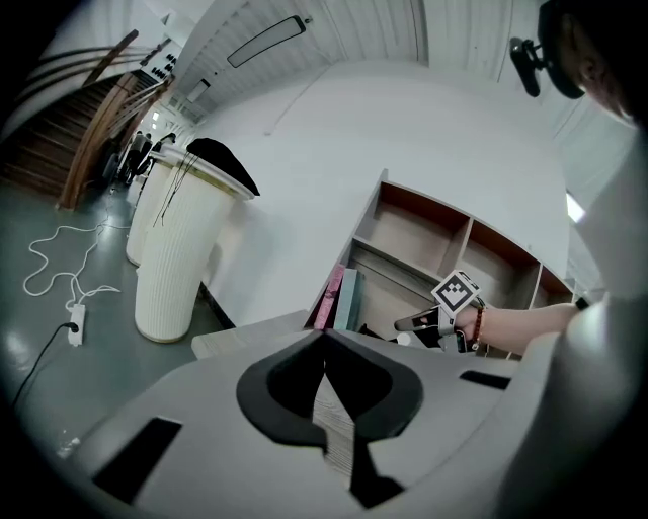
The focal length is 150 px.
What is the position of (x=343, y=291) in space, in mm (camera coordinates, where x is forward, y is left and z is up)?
(401, -58, -92)

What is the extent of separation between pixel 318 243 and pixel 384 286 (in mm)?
311

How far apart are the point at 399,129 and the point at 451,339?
881 millimetres

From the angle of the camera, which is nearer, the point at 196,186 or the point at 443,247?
the point at 196,186

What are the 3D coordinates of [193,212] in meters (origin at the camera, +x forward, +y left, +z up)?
(0.420, 0.435, 0.152)

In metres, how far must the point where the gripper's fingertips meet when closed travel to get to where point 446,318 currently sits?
0.249

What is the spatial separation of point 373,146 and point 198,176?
0.734 metres

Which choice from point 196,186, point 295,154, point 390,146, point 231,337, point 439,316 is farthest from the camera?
point 295,154

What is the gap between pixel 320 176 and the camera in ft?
2.284

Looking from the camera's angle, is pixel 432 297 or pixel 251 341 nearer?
pixel 251 341

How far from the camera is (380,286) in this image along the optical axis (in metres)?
0.522

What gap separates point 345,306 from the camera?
0.392 m

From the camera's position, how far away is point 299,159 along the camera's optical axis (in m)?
0.774

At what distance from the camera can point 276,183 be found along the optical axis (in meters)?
0.802

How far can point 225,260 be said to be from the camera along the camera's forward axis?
0.869m

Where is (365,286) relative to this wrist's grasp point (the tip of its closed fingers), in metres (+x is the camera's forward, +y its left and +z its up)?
(0.433, -0.149, -0.054)

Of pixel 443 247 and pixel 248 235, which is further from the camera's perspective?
pixel 248 235

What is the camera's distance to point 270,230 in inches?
29.70

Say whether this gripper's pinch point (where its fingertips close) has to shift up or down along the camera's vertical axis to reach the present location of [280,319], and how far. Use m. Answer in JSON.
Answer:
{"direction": "down", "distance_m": 0.140}

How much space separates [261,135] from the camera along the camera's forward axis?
99.3 centimetres

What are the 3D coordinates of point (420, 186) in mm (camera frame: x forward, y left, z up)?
(514, -391, 283)

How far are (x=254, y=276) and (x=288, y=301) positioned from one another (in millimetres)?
242

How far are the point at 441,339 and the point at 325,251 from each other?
48.2 centimetres

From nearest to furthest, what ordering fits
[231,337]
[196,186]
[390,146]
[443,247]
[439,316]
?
[439,316]
[231,337]
[196,186]
[443,247]
[390,146]

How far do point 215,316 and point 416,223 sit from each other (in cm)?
118.4

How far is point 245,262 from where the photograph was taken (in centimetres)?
79.1

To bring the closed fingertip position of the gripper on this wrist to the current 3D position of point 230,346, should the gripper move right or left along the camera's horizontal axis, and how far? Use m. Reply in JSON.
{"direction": "left", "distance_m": 0.191}
